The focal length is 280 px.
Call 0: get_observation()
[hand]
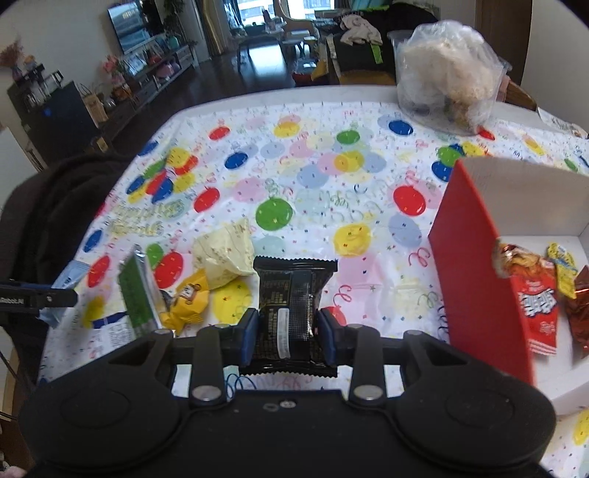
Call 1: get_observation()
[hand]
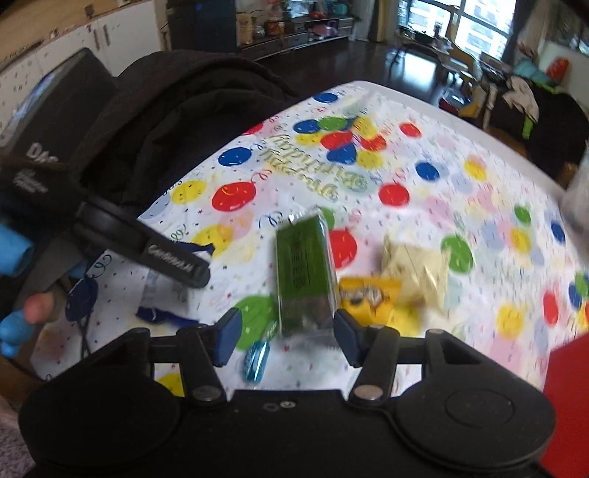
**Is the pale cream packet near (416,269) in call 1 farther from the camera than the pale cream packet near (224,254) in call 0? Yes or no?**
No.

